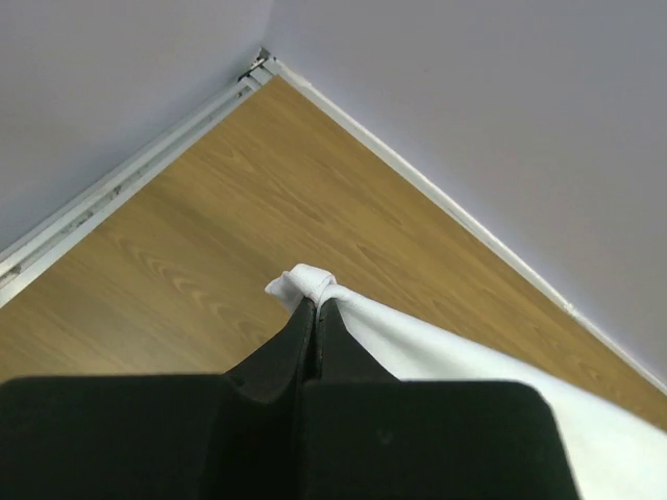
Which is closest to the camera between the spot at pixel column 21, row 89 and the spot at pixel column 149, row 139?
The spot at pixel column 21, row 89

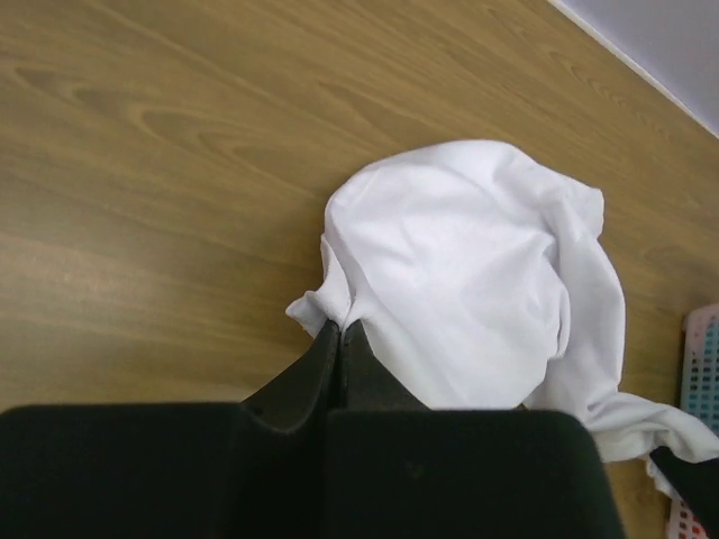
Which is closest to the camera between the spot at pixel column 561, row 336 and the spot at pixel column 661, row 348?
The spot at pixel column 561, row 336

